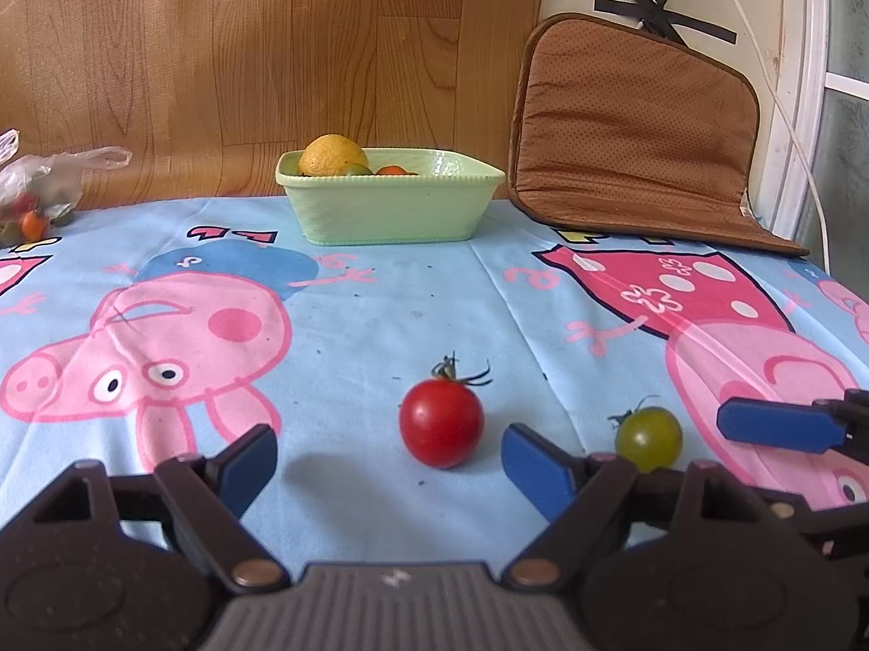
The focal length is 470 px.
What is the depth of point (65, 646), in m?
0.04
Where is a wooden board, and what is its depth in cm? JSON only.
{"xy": [251, 35], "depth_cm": 41.2}
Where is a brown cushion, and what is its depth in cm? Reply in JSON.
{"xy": [635, 136], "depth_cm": 48.2}
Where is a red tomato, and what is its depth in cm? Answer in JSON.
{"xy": [439, 423], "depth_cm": 14.9}
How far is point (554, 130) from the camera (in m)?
0.48
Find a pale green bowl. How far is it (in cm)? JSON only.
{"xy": [391, 205], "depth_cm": 31.7}
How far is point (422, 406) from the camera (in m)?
0.15
